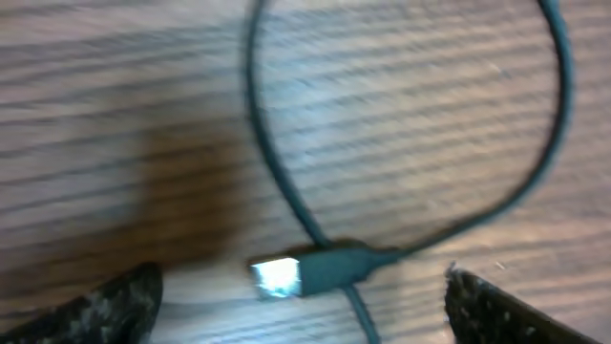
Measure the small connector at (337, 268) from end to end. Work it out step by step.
Actual size: about 5.4 cm
Edges: (255, 282), (397, 259)
Apparent size = sqrt((397 - 255)^2 + (282 - 259)^2) = 144 px
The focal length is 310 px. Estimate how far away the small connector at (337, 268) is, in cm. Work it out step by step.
Distance from the camera = focal length * actual size / apparent size = 310 * 5.4 / 144 = 11.6 cm
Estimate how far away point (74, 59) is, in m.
0.086
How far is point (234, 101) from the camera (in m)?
0.098
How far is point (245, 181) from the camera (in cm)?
10.2
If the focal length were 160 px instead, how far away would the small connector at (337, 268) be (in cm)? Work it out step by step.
Distance from the camera = focal length * actual size / apparent size = 160 * 5.4 / 144 = 6.0 cm
